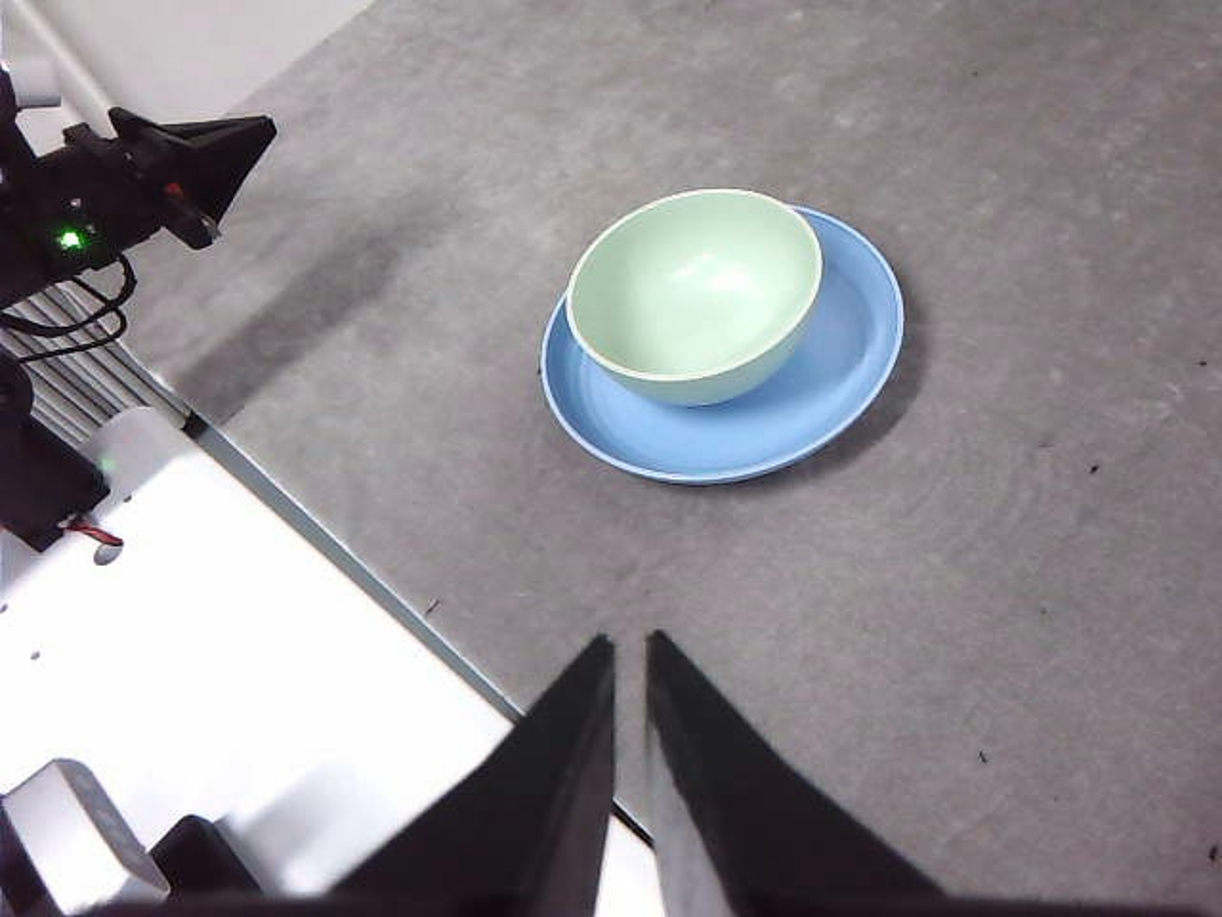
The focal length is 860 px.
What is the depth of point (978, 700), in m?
0.358
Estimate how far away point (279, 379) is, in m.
0.570
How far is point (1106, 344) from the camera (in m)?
0.434
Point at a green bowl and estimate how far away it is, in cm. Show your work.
Pixel: (694, 295)
Edge pixels: (614, 376), (784, 206)
Size in the image = √((784 − 614)² + (376 − 206)²) = 240 px
Physical size ≈ 13.2 cm
Distance from the camera = focal length × physical size / size in the image = 860 × 13.2 / 240 = 47.3 cm
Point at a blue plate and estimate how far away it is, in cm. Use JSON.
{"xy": [745, 438], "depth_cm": 44.7}
